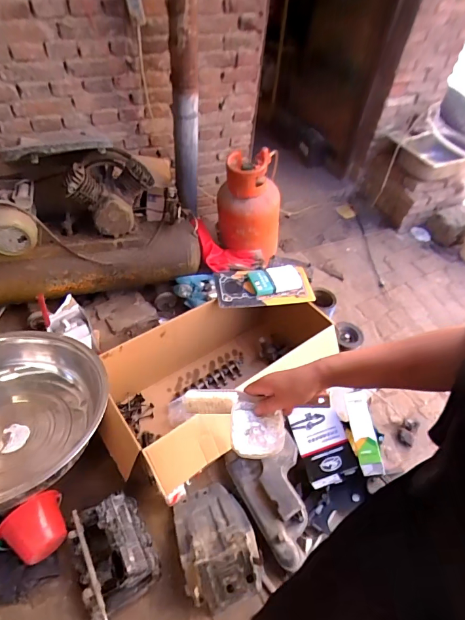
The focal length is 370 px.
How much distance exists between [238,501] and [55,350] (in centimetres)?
78.3

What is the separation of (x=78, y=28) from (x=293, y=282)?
4.608 feet

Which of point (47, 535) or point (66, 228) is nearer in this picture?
point (47, 535)

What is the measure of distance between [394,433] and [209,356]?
827 millimetres

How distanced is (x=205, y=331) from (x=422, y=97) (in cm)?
195.7

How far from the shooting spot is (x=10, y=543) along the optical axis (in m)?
1.08

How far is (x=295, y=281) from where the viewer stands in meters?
1.55

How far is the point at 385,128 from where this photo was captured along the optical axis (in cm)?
229.3

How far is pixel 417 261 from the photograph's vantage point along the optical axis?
2230 mm

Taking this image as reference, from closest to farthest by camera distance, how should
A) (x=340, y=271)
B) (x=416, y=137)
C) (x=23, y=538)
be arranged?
(x=23, y=538) < (x=340, y=271) < (x=416, y=137)

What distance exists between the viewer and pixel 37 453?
1132 mm

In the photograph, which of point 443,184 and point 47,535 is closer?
point 47,535

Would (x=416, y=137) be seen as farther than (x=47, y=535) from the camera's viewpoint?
Yes

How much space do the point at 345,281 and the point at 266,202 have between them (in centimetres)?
64.4

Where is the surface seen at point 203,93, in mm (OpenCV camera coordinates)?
(-142, -1055, 1815)

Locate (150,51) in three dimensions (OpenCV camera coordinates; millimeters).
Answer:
(-372, -1168, 1684)

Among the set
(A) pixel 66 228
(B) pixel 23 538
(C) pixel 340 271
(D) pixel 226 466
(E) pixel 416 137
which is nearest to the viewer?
(B) pixel 23 538

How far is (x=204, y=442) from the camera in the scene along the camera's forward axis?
1.19 m

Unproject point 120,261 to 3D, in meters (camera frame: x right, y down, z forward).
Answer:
(-0.471, -0.203, 1.570)

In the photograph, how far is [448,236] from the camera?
2.34 meters

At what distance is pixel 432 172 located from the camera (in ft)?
7.47

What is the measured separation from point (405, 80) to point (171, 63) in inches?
53.95

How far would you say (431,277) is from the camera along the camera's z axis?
217.2 centimetres
